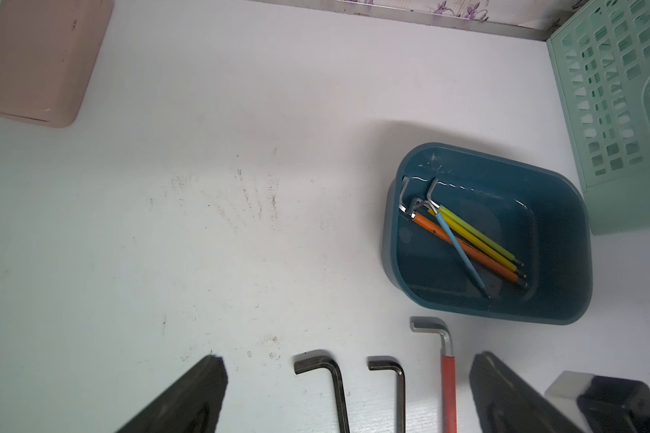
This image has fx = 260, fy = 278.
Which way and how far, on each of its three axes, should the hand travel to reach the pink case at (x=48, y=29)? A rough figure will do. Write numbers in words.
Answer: Twelve inches to the left, five inches up, ten inches forward
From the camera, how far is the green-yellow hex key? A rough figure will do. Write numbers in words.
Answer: Thirteen inches
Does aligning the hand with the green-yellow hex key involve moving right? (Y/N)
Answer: Y
